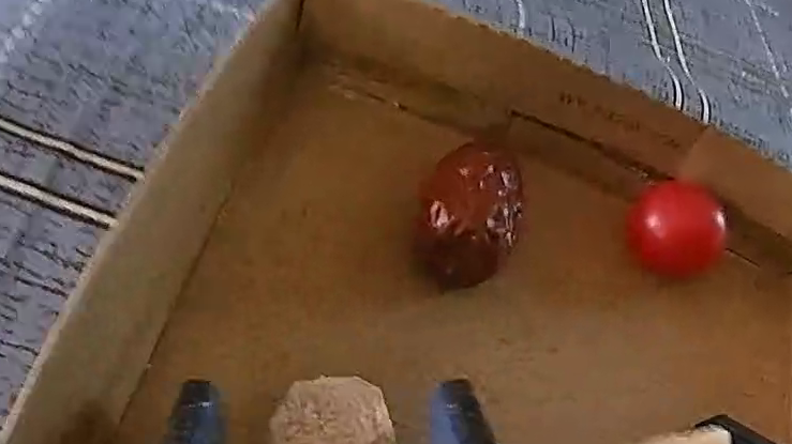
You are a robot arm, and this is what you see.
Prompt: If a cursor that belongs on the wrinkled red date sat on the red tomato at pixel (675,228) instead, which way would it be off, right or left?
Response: right

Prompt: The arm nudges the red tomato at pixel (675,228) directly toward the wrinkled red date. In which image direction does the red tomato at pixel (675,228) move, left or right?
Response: left

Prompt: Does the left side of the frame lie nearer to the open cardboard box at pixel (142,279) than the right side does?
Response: yes

